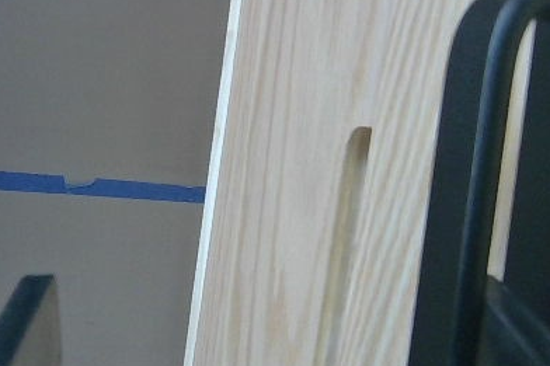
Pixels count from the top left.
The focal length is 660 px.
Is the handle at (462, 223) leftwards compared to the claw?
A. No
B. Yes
A
